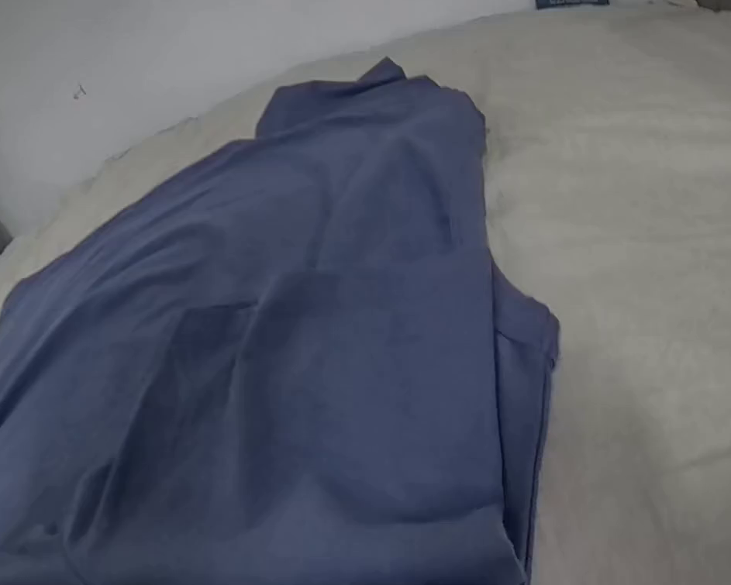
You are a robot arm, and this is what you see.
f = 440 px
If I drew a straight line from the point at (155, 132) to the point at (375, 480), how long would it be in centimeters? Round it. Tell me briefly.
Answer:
Around 129 centimeters.
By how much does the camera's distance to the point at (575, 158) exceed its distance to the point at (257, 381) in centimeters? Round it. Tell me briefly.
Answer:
It's 5 centimeters deeper.
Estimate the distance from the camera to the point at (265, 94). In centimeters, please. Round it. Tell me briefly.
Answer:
It's about 80 centimeters away.
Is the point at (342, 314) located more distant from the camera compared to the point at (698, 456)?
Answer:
Yes
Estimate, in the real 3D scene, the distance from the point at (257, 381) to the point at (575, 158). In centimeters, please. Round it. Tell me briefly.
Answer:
It comes to 21 centimeters.
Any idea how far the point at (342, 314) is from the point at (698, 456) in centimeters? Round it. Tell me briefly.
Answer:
approx 16 centimeters
